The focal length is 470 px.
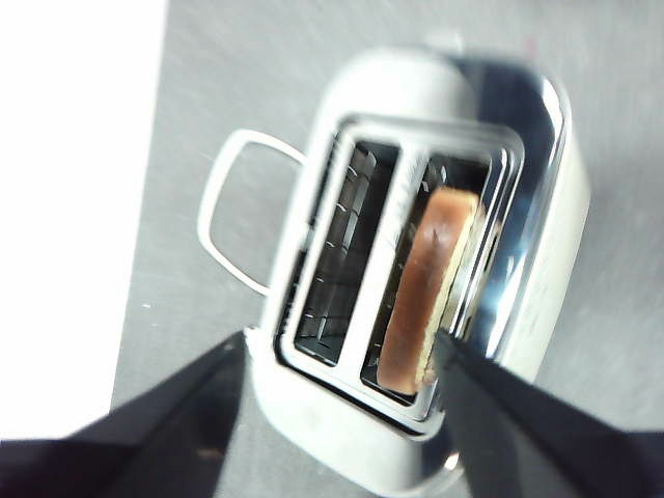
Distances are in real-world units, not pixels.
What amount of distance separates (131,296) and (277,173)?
0.977 feet

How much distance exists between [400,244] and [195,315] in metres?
0.410

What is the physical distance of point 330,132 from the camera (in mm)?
310

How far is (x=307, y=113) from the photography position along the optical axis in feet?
1.815

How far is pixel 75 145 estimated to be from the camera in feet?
2.029

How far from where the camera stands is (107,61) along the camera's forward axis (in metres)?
0.650

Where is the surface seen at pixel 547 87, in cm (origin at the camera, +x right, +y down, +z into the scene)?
(10.8, -8.4, 24.6)

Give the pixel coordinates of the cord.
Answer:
[206, 211]

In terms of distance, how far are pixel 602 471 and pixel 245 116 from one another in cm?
60.0

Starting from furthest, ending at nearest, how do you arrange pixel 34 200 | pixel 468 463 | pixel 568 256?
pixel 34 200, pixel 568 256, pixel 468 463

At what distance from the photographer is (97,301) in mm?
653

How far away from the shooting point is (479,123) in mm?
259

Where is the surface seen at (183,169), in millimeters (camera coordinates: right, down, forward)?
(-217, -111, 655)

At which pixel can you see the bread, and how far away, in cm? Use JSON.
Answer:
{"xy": [431, 292], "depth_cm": 23.3}

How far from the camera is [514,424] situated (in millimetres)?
84

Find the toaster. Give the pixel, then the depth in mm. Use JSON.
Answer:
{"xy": [540, 260], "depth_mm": 258}

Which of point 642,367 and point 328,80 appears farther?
point 328,80

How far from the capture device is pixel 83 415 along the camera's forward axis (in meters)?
0.644

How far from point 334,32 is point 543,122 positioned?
0.371 m

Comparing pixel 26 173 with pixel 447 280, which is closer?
pixel 447 280
